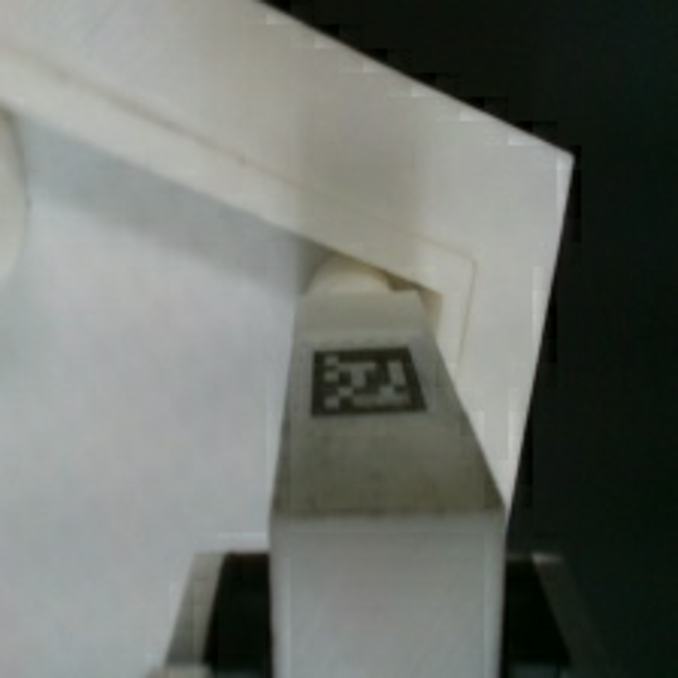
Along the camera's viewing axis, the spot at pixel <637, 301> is 0.16 metres out.
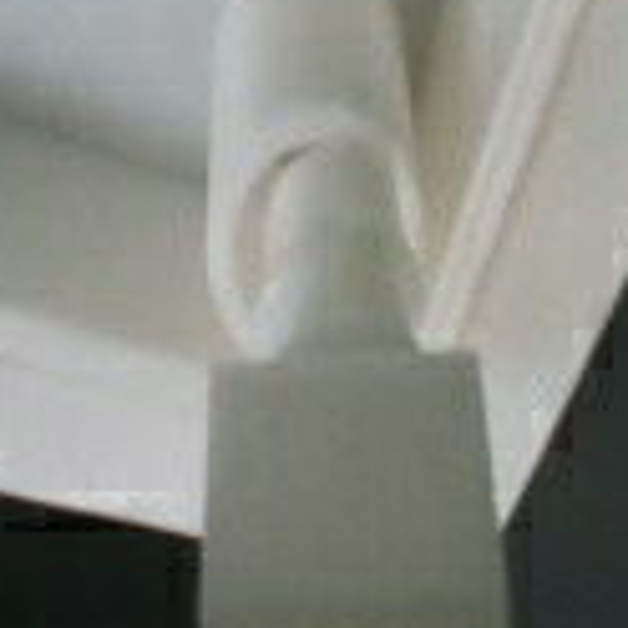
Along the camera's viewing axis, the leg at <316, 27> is 0.12 metres out.
